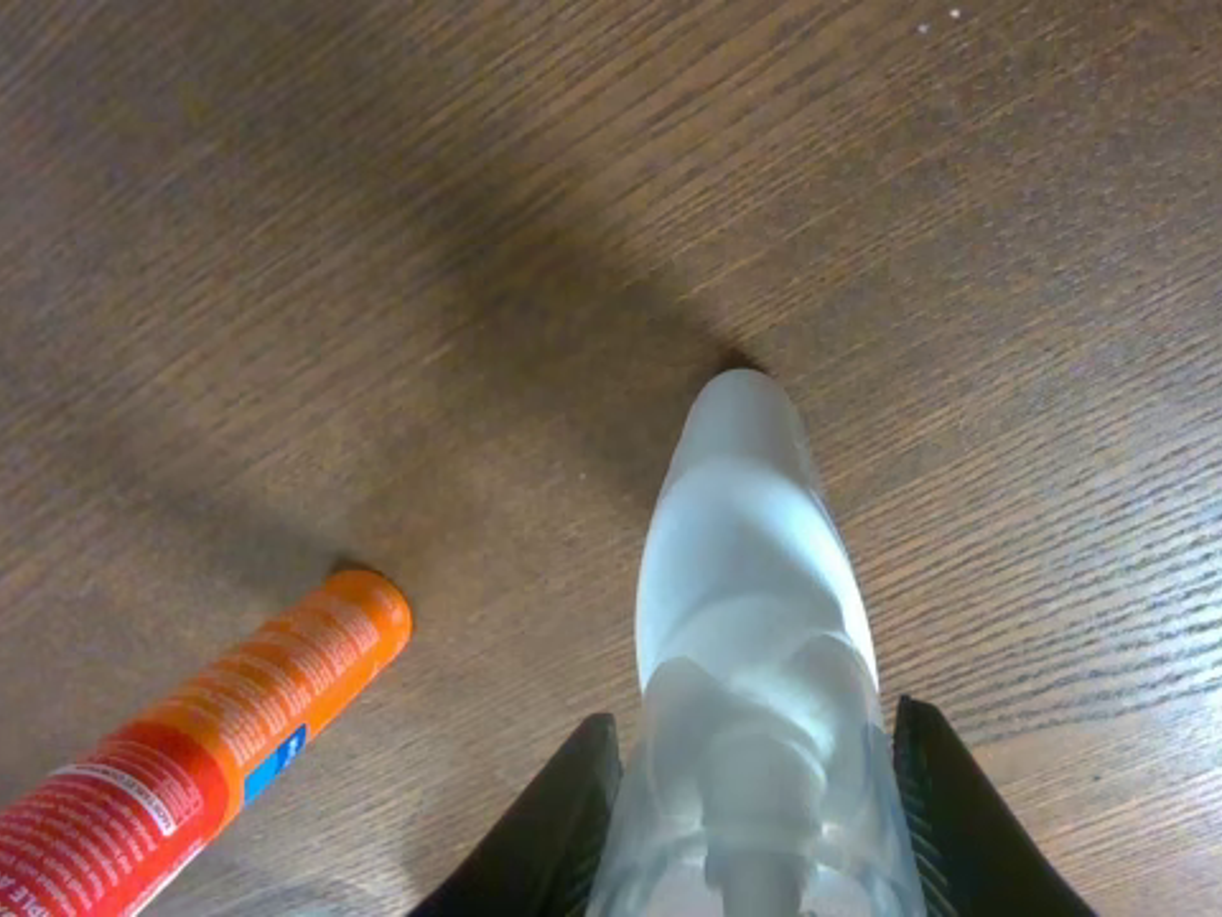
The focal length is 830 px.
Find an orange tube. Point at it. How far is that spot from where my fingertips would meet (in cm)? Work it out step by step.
Where the fingertips would meet: pixel (719, 759), depth ≈ 9.5 cm
Orange tube: pixel (80, 852), depth ≈ 13.1 cm
Ahead = object depth − fingertip depth = 13.1 − 9.5 = 3.6 cm
Right of the fingertips ≈ -10.2 cm
Down from the fingertips ≈ 2.8 cm
Total distance = √(ahead² + right² + down²) = √(3.6² + (-10.2)² + 2.8²) = 11.2 cm
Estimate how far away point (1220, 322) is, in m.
0.180
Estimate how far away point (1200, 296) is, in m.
0.179
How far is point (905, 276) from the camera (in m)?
0.186
